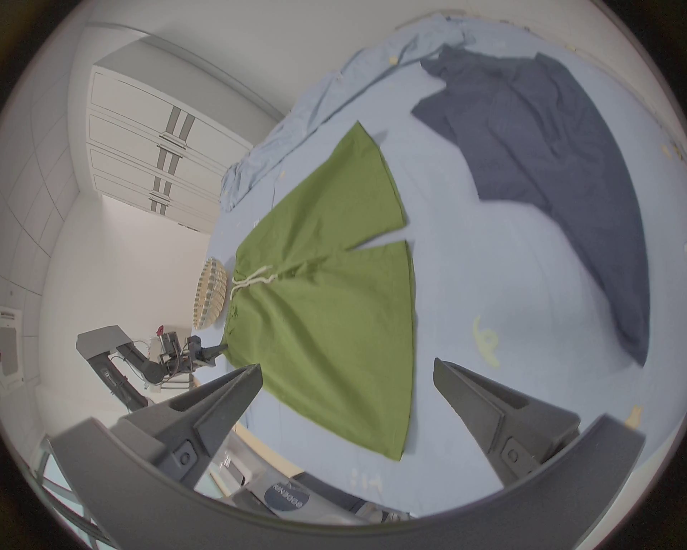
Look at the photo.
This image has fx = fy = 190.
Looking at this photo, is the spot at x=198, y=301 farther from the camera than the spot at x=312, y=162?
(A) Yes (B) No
(A) Yes
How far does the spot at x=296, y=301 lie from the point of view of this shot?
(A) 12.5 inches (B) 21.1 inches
(A) 12.5 inches
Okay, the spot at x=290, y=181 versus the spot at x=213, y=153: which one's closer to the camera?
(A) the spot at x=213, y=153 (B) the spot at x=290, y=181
(B) the spot at x=290, y=181
